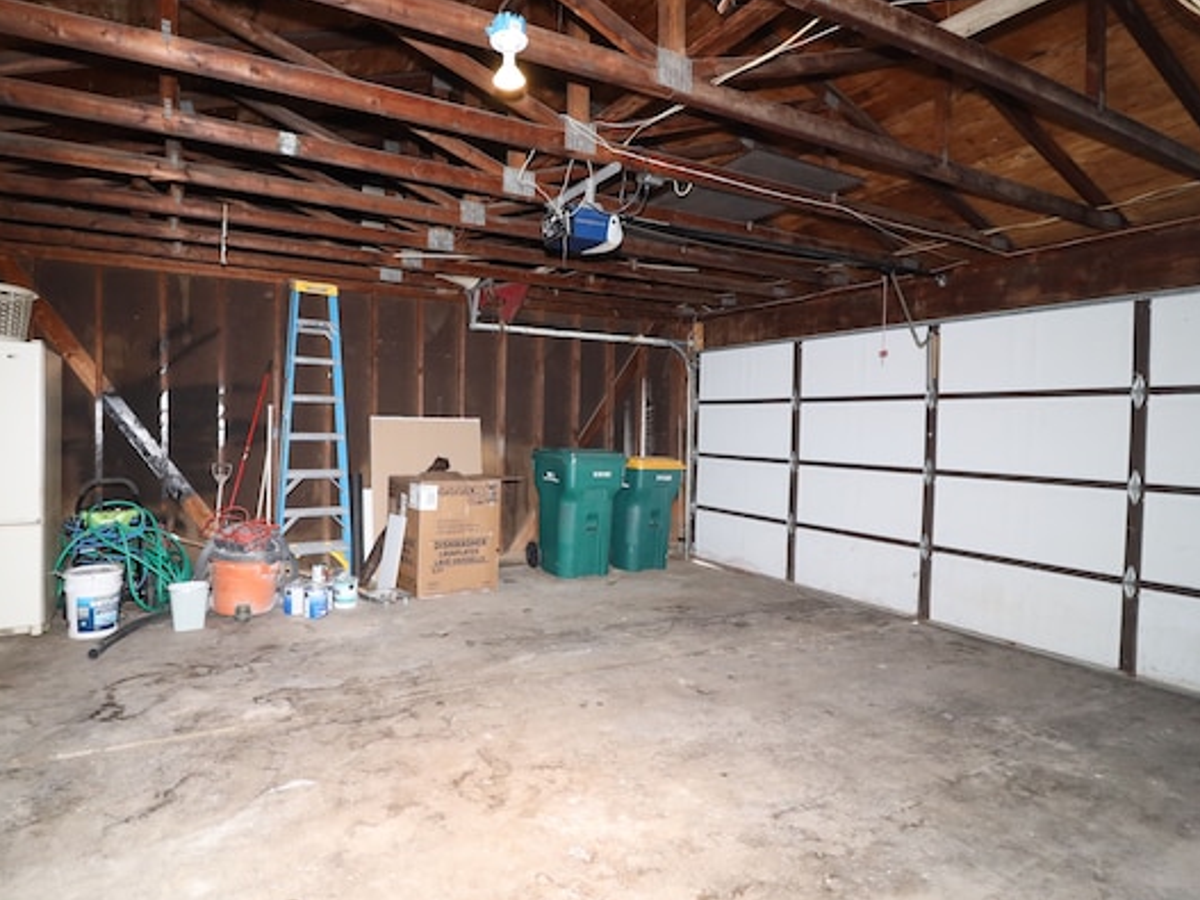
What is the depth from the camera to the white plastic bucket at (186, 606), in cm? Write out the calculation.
Edge pixels: (188, 581), (188, 632)
Real size parallel to the image plane: about 28.5 cm
Size in the image = 632 - 581 = 51 px
Focal length: about 650 px
Depth = focal length * real size / size in the image = 650 * 28.5 / 51 = 363.2 cm
